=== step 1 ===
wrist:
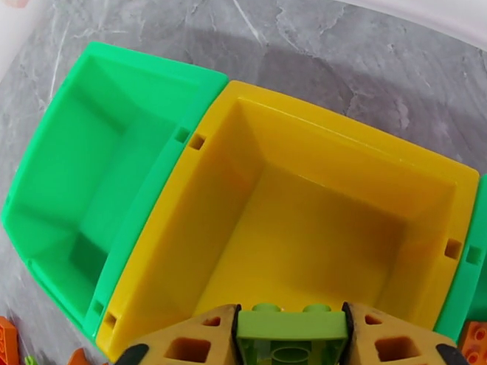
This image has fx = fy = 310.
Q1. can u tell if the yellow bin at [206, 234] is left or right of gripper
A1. Left.

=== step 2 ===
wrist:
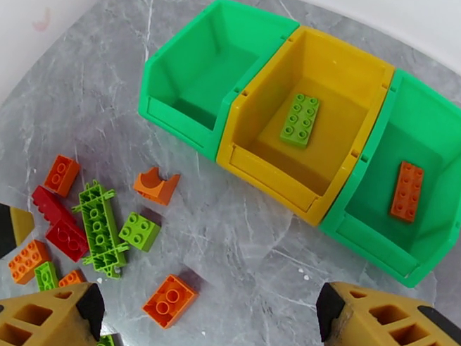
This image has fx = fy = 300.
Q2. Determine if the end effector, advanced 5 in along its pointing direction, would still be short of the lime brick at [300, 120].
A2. Yes.

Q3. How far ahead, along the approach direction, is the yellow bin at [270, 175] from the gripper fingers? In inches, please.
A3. 6.8 in.

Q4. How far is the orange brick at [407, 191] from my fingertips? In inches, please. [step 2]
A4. 10.7 in.

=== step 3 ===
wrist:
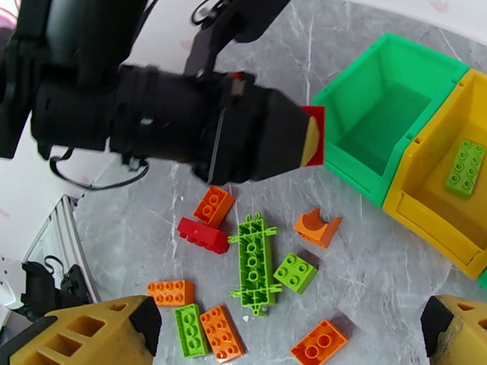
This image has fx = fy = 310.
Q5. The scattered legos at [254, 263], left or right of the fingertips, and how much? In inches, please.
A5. Left 1.5 in.

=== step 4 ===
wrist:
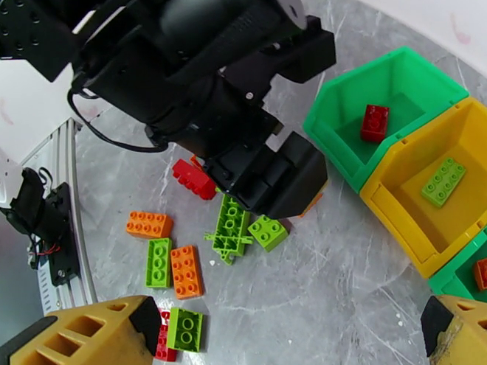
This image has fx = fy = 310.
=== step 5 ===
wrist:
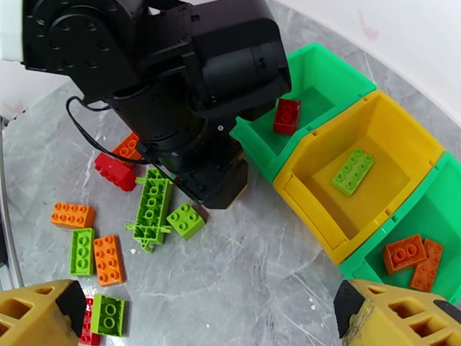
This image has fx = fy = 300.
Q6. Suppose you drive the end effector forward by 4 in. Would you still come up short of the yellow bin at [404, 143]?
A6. Yes.

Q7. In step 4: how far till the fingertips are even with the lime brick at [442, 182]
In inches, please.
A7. 9.1 in.

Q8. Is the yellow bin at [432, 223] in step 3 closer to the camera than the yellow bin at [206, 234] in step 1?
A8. No.

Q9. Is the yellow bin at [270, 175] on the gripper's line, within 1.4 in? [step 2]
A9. No.

